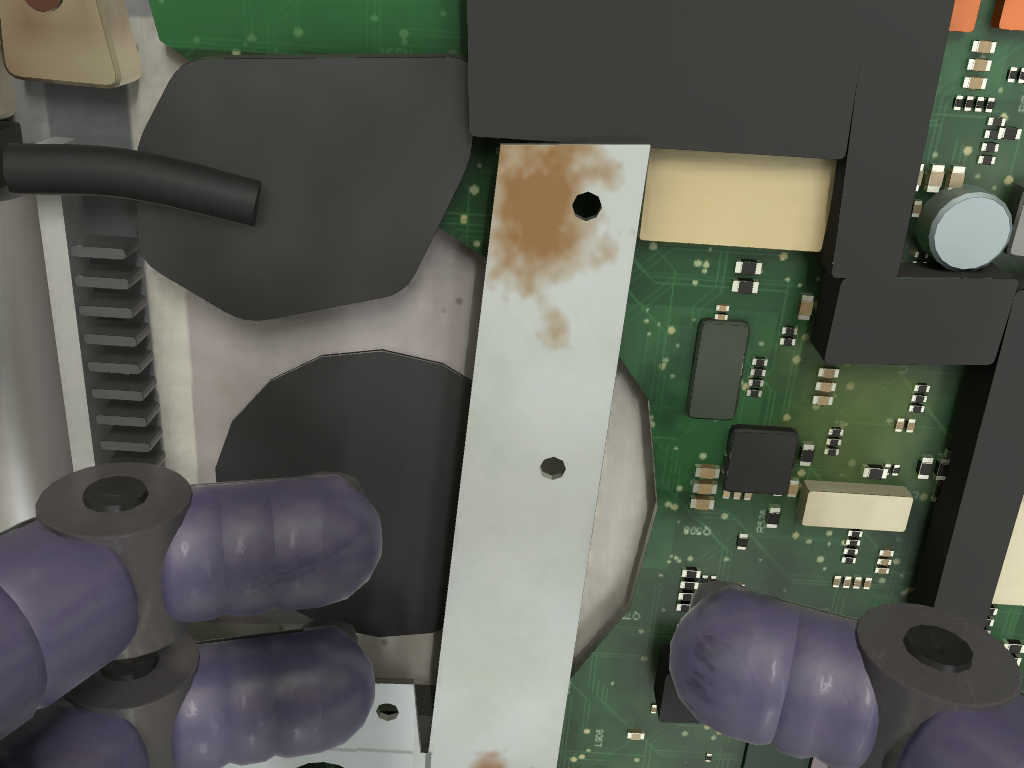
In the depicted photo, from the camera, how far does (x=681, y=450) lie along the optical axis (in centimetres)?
9.2

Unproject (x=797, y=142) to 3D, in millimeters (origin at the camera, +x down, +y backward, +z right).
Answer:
(-19, -76, 22)

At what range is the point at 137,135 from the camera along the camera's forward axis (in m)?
0.084

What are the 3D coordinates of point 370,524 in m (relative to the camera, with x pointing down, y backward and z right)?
(0.011, -0.076, -0.011)

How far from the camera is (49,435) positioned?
91mm

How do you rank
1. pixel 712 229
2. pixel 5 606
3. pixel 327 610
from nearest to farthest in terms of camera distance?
pixel 5 606
pixel 712 229
pixel 327 610

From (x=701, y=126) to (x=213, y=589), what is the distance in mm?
50

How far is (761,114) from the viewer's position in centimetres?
7.5

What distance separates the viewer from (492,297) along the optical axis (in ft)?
0.263

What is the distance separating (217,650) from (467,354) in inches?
1.32

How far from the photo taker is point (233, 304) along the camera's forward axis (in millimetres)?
84

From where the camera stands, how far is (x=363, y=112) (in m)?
0.077

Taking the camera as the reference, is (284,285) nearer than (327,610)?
Yes

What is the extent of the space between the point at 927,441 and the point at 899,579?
15mm

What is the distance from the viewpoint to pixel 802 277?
0.085m

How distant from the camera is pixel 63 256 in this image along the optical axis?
0.276 feet

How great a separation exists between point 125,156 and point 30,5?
13 millimetres

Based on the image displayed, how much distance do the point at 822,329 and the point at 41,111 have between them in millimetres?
69

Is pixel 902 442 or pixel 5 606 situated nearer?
pixel 5 606

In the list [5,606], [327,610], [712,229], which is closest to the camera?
[5,606]

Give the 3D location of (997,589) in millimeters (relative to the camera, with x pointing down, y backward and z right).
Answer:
(20, -95, 47)

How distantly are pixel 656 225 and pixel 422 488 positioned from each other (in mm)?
35
